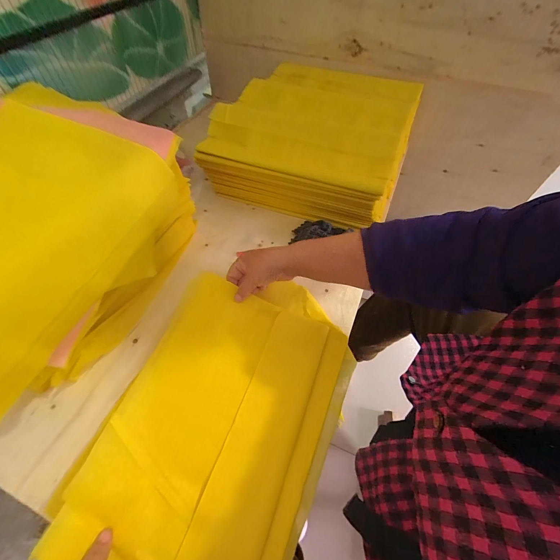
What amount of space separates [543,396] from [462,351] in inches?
11.65

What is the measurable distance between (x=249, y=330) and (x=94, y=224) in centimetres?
24.8

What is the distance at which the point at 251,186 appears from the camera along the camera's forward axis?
1.914 feet

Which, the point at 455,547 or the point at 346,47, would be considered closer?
the point at 455,547

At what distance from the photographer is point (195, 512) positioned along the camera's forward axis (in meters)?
0.316

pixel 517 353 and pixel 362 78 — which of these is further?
pixel 362 78

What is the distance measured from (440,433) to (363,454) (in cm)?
19.0

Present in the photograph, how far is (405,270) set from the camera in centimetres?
34.6

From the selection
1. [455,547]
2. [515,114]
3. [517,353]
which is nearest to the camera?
[455,547]

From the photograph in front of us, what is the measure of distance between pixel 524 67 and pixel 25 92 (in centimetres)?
97.6

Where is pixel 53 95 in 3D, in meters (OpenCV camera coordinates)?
(-0.362, -0.295, 0.445)

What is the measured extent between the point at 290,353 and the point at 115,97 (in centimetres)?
67.6

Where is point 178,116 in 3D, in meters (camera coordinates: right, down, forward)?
(-0.334, -0.539, 0.922)

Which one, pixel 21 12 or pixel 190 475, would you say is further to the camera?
pixel 21 12

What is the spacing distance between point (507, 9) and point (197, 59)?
0.809 metres

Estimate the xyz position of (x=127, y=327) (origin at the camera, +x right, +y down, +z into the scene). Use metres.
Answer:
(-0.257, 0.080, 0.469)

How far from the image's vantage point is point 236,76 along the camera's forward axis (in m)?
0.910

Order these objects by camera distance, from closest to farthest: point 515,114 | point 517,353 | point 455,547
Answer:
1. point 455,547
2. point 517,353
3. point 515,114

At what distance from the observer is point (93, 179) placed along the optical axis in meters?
0.340

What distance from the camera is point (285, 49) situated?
0.782 m

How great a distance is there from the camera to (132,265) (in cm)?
38.1

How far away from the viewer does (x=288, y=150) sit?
1.722ft

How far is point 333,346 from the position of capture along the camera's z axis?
433 millimetres
